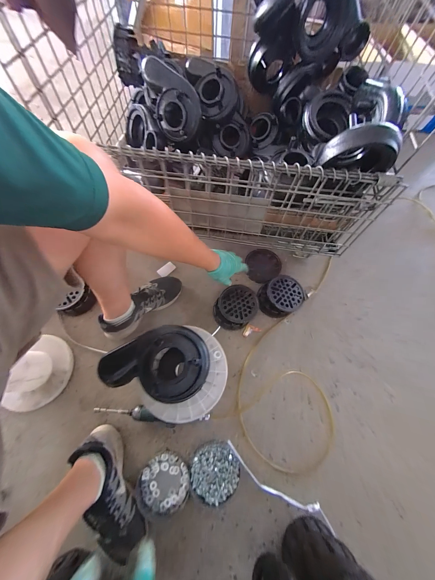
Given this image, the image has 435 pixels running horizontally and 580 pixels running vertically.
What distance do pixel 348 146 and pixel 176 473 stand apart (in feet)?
2.793

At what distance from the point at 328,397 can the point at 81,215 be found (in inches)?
29.47

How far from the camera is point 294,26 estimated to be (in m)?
0.559

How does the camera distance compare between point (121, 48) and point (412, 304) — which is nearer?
point (121, 48)

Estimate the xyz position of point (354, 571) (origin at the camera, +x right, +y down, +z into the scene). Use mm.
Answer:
(241, 495, 355)

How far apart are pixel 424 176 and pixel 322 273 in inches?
31.43

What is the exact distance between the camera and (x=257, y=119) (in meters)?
0.711

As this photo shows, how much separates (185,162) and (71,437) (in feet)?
2.556

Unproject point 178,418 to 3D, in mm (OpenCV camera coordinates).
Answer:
(-80, 262, 411)

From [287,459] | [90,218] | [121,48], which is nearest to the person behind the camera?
[90,218]

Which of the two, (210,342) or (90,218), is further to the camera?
(210,342)

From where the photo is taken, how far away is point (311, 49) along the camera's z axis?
60.7 cm

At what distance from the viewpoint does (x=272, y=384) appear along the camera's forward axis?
2.048ft

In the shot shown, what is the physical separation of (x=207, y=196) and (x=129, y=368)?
42.5 centimetres

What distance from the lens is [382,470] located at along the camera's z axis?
0.560 m

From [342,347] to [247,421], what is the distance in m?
0.384

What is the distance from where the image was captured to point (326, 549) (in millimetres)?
420

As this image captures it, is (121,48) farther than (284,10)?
Yes

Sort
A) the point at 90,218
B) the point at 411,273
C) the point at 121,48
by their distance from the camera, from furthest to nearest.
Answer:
the point at 411,273 → the point at 121,48 → the point at 90,218

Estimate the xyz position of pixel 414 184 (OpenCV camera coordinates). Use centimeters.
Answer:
(93.8, -50.3, 96.1)

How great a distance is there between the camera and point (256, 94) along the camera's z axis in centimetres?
72.8

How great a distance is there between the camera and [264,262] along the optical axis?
2.550 ft

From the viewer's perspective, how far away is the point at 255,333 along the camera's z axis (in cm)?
69.4
